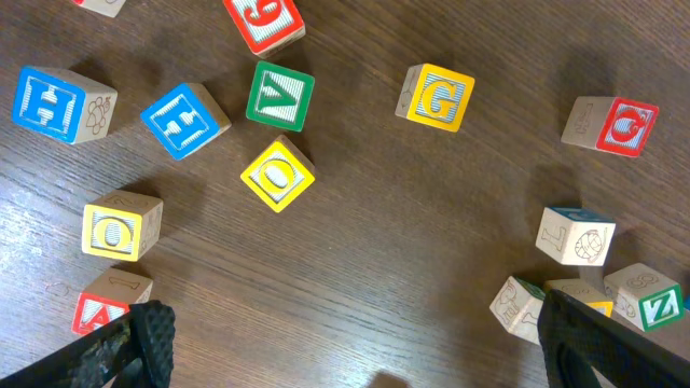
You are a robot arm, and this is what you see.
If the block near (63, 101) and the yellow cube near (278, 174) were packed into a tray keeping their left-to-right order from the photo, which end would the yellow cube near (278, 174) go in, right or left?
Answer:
right
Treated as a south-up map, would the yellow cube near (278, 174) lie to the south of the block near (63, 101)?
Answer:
no
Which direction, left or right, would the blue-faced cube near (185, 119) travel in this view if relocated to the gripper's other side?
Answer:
right
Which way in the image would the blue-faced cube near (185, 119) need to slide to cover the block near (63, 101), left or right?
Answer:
left
